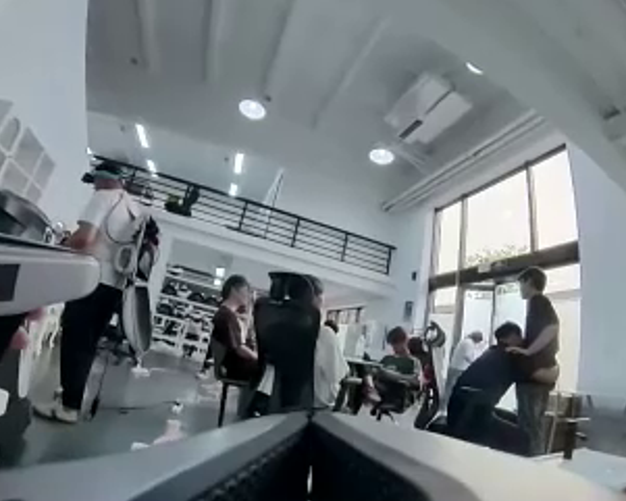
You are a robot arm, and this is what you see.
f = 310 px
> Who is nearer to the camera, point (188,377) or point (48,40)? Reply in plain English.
Point (48,40).
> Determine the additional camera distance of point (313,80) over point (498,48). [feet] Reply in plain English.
16ft, approximately.
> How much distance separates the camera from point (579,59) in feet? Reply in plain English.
The depth is 5ft.
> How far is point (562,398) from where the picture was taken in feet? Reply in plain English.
About 10ft from the camera.
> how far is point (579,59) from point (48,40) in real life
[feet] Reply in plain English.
Looks like 13ft.
